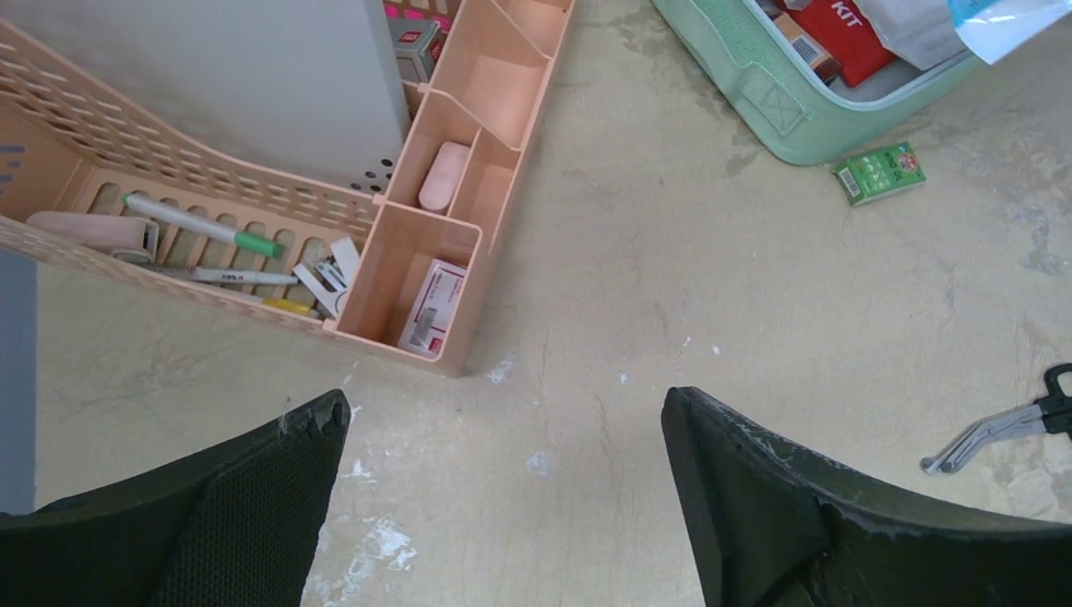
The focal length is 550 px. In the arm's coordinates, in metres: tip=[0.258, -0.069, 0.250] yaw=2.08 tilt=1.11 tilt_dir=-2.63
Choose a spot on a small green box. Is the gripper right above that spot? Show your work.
Small green box: pixel (876, 173)
Where the gripper would land: (528, 438)
Offset right in the picture ≈ 0.261 m
Offset up in the picture ≈ 0.195 m
Picture right, in the arm's axes = (cos(yaw), sin(yaw)) = (cos(2.08), sin(2.08)) = (-0.487, 0.873)
Picture up, in the arm's axes = (-sin(yaw), cos(yaw)) = (-0.873, -0.487)
Move = offset right · picture right + offset up · picture up = 0.261 · (-0.487, 0.873) + 0.195 · (-0.873, -0.487) = (-0.297, 0.133) m
New position = tip + move = (0.258, -0.069) + (-0.297, 0.133) = (-0.039, 0.064) m
Distance to move = √((-0.297)² + 0.133²) = 0.325 m
Lined up (within 0.02 m)? 0.325 ≥ 0.02, so no
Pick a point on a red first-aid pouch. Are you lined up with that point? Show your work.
Red first-aid pouch: pixel (857, 56)
Where the gripper would land: (528, 438)
Offset right in the picture ≈ 0.255 m
Offset up in the picture ≈ 0.292 m
Picture right, in the arm's axes = (cos(yaw), sin(yaw)) = (cos(2.08), sin(2.08)) = (-0.487, 0.873)
Picture up, in the arm's axes = (-sin(yaw), cos(yaw)) = (-0.873, -0.487)
Move = offset right · picture right + offset up · picture up = 0.255 · (-0.487, 0.873) + 0.292 · (-0.873, -0.487) = (-0.379, 0.080) m
New position = tip + move = (0.258, -0.069) + (-0.379, 0.080) = (-0.121, 0.011) m
Distance to move = √((-0.379)² + 0.080²) = 0.387 m
Lined up (within 0.02 m)? 0.387 ≥ 0.02, so no
